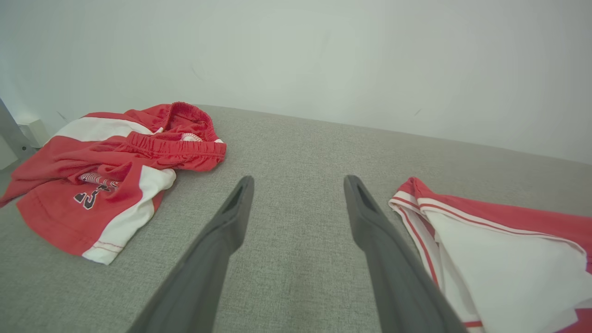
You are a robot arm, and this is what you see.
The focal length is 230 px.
Which is closer: the point at (161,178), the point at (362,37)?
(A) the point at (161,178) (B) the point at (362,37)
A
Let me know the depth of the point at (385,257).
(A) 3.2 cm (B) 6.8 cm
B
Which has the larger distance to the camera, the point at (57,21) or the point at (324,314)?
(A) the point at (57,21) (B) the point at (324,314)
A
